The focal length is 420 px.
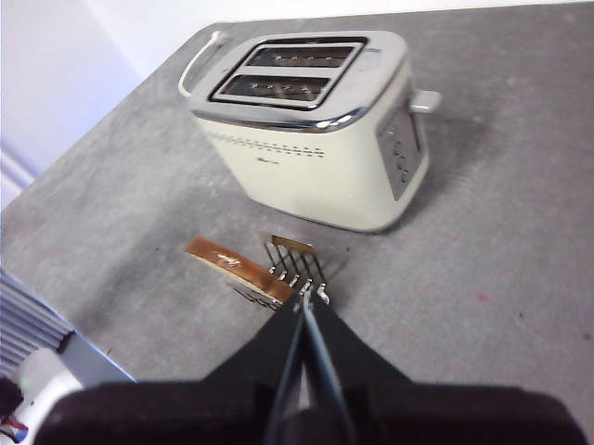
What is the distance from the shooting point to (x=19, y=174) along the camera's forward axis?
1329 millimetres

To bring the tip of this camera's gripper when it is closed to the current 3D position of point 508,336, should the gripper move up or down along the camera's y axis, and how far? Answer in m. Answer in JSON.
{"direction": "down", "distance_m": 0.074}

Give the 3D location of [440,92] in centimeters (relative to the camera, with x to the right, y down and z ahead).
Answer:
(20.0, -19.0, 61.9)

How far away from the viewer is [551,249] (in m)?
0.41

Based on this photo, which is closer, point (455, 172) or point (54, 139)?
point (455, 172)

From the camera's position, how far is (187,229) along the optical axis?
62.7cm

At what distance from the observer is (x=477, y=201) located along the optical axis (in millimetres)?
479

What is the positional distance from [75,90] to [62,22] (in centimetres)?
21.0

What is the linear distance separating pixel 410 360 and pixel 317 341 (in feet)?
1.08

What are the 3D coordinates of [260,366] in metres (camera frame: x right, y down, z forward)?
(-0.009, 0.029, 0.084)

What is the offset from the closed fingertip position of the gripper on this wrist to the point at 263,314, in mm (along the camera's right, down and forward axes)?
(-49, 79, 362)

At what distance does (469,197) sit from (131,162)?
0.62m

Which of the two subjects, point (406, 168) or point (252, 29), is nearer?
point (406, 168)

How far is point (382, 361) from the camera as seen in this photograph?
86mm

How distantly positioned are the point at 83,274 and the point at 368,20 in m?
0.69

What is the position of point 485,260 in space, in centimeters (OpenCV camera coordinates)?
(18.6, 4.0, 43.2)

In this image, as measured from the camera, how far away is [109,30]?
57.55 inches

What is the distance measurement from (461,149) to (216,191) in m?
0.36

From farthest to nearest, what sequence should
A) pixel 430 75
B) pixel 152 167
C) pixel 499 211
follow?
pixel 152 167
pixel 430 75
pixel 499 211

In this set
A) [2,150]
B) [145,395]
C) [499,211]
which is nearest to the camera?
[145,395]

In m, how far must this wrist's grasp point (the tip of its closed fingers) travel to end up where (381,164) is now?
0.32

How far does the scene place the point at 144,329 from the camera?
53.3 centimetres

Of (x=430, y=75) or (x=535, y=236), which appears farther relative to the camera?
(x=430, y=75)

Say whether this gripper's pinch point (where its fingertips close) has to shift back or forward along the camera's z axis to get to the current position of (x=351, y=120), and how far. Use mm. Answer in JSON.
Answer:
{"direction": "forward", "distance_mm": 248}

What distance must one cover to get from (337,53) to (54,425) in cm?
44.7

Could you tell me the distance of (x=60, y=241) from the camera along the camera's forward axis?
28.33 inches

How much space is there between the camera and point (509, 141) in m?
0.52
